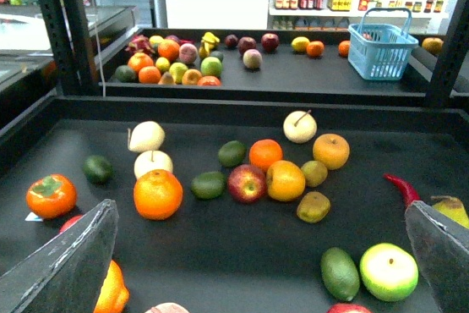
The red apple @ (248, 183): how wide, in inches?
about 3.1 in
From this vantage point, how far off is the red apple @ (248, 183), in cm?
about 67.7 cm
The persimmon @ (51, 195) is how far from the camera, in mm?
about 627 mm
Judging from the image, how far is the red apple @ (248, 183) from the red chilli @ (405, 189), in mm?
about 342 mm
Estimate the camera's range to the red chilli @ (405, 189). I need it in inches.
about 28.2 in
